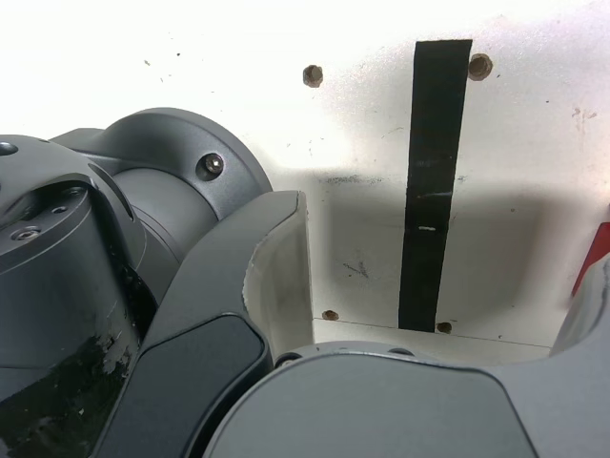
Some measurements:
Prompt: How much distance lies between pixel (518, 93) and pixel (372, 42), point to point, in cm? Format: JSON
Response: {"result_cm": 5.9}

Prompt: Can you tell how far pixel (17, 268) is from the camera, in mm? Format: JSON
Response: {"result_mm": 89}

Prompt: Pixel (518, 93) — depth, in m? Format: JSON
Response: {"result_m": 0.140}

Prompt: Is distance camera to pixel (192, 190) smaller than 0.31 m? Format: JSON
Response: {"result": true}

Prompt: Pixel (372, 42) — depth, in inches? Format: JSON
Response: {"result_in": 5.6}

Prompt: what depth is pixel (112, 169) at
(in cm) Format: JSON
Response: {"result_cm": 16.7}

